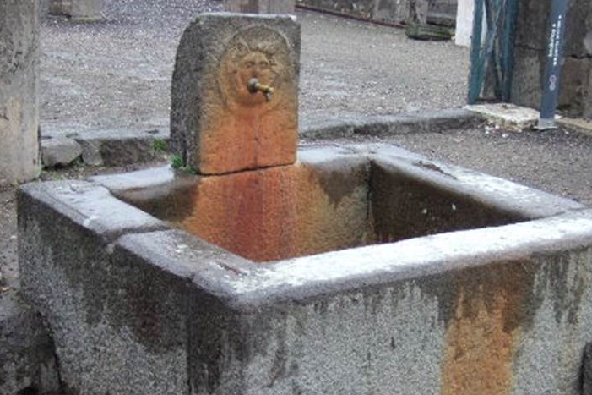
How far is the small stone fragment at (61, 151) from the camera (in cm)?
680.1
